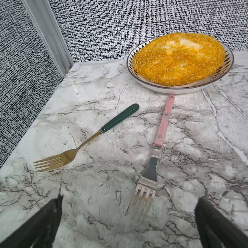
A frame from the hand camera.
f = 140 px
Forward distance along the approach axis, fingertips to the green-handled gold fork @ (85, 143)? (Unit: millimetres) About 129 millimetres
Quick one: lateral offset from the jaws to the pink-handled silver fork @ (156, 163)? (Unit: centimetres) Right: 4.3 centimetres
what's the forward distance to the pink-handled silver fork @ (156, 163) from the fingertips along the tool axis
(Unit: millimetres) About 85 millimetres
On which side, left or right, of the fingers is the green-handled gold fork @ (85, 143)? Left
